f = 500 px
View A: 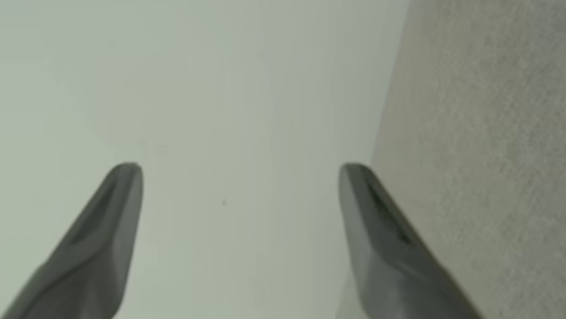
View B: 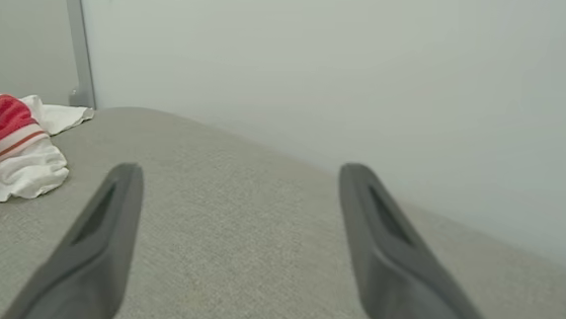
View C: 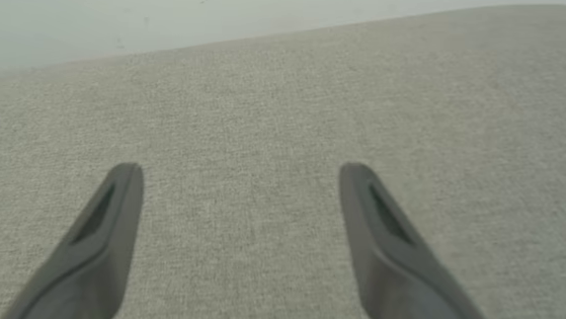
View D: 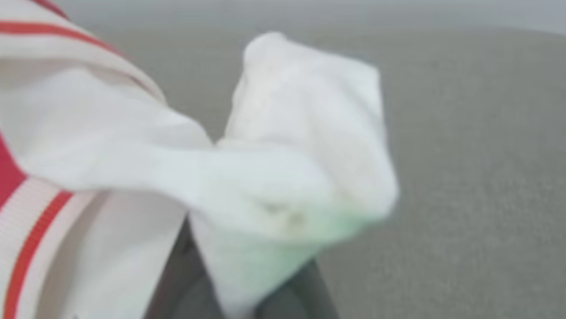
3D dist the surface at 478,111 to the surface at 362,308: 17.6 centimetres
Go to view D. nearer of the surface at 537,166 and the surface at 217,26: The surface at 537,166
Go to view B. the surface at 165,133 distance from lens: 57.1 centimetres
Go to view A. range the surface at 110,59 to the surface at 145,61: 4.5 centimetres
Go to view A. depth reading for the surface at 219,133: 69.9 centimetres
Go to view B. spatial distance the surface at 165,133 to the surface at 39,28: 51.0 centimetres
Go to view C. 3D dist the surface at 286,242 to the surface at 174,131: 11.3 centimetres
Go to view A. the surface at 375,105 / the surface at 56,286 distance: 63.9 centimetres
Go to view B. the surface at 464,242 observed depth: 42.6 centimetres
